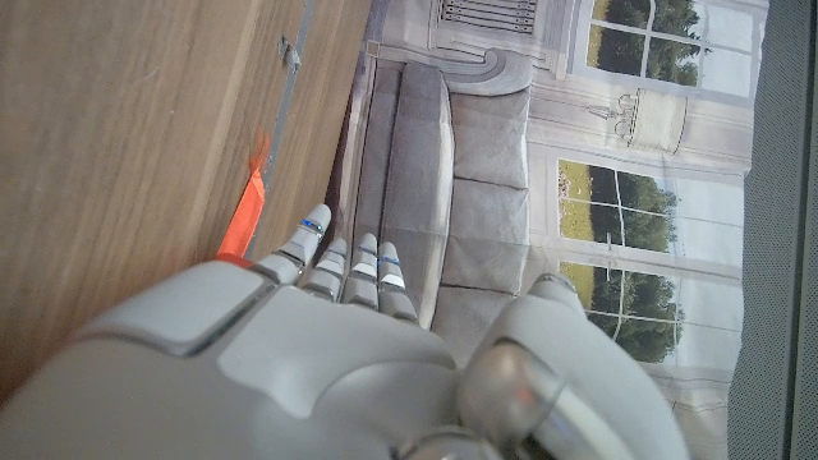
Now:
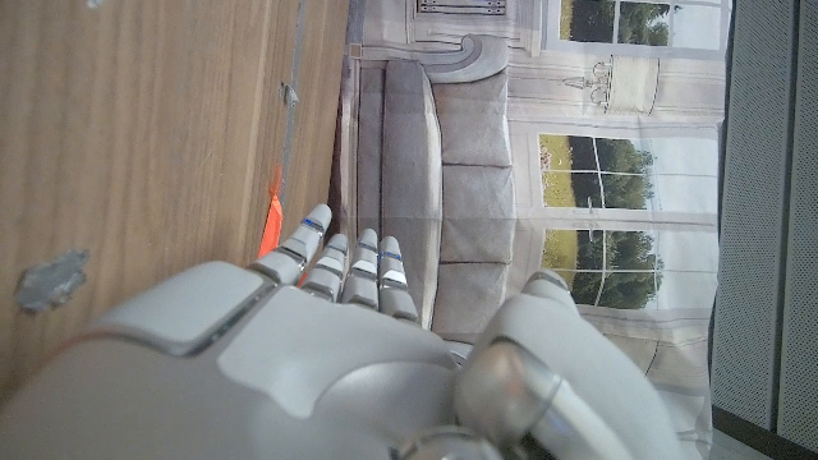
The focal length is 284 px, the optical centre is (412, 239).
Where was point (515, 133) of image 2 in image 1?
[534, 155]
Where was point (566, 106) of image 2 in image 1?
[589, 135]
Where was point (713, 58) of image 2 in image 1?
[742, 105]
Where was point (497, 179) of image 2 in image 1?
[512, 201]
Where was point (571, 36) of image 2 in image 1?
[599, 64]
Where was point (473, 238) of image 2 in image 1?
[480, 261]
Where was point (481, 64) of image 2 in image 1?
[503, 80]
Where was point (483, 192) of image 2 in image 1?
[495, 212]
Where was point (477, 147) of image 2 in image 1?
[492, 164]
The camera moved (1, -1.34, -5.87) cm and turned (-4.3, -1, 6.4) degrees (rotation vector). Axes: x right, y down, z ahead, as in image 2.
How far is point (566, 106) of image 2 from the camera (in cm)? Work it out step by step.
In image 1: (589, 135)
Lens distortion: small, but non-square pixels can throw off triangulation
Estimated depth ~ 62.2 cm
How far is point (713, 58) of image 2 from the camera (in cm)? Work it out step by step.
In image 1: (742, 105)
Lens distortion: small, but non-square pixels can throw off triangulation
Estimated depth ~ 62.7 cm
